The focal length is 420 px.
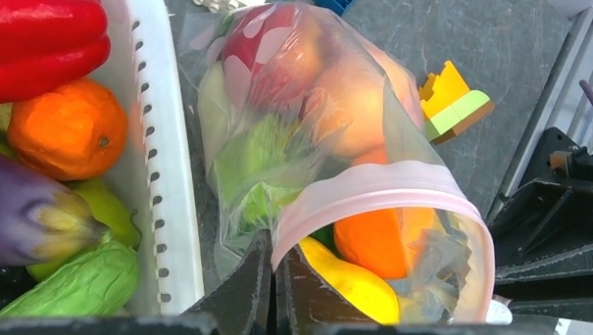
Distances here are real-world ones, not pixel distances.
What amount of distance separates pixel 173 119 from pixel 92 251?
9.6 centimetres

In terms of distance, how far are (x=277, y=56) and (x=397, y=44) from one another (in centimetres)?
24.6

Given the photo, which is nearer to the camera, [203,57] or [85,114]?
[85,114]

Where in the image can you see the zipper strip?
[377,182]

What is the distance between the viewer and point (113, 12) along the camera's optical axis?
0.239 m

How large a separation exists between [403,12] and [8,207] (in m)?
0.424

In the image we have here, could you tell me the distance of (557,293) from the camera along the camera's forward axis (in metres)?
0.200

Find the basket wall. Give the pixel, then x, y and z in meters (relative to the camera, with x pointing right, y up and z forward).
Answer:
(152,125), at (-0.072, 0.021, 0.209)

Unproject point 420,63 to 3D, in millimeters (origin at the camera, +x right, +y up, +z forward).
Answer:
(134, 112, 467)

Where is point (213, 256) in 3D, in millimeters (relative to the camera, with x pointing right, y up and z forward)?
(-69, -73, 343)

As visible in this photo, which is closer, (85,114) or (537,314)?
(537,314)

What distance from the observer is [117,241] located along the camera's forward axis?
0.841 ft

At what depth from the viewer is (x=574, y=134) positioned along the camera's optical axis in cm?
51.4

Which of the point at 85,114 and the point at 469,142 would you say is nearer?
the point at 85,114

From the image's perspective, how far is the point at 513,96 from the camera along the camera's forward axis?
0.501 m

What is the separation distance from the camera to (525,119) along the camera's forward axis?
499 millimetres

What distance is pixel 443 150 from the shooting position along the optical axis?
1.474 feet

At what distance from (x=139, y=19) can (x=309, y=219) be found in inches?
6.16

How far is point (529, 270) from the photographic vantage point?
0.199m
